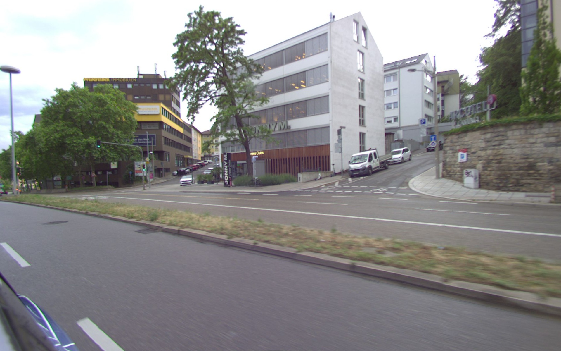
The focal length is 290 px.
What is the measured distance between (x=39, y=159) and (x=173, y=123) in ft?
101

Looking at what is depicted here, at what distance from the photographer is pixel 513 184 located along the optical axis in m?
15.6

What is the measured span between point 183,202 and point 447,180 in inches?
683

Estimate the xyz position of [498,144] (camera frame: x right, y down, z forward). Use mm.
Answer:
(12324, -1602, 16127)

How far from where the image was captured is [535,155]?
15057mm

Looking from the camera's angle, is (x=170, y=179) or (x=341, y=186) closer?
(x=341, y=186)

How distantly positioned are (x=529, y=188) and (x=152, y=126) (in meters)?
69.5

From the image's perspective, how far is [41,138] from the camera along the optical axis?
45.6 meters

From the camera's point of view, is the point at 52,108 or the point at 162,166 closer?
the point at 52,108

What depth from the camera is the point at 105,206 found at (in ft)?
46.5

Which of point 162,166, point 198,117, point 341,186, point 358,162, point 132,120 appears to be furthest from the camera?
point 162,166

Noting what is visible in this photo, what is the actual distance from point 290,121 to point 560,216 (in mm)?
28187

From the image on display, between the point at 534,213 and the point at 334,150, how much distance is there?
72.9ft

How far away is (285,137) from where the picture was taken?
36103 millimetres

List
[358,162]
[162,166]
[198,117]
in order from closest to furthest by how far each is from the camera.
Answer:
[358,162] → [198,117] → [162,166]

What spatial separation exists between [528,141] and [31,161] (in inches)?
3217

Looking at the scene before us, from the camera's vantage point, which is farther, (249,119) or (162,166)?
(162,166)

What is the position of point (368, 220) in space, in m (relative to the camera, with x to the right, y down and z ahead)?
(2.85, 1.38, 8.99)

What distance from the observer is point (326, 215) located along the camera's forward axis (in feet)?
33.5

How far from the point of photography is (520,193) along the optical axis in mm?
14594

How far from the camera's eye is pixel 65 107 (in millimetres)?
47359

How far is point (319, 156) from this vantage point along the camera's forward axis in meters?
32.5

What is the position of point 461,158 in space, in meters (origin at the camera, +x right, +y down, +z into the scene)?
(12.04, -0.97, 18.94)
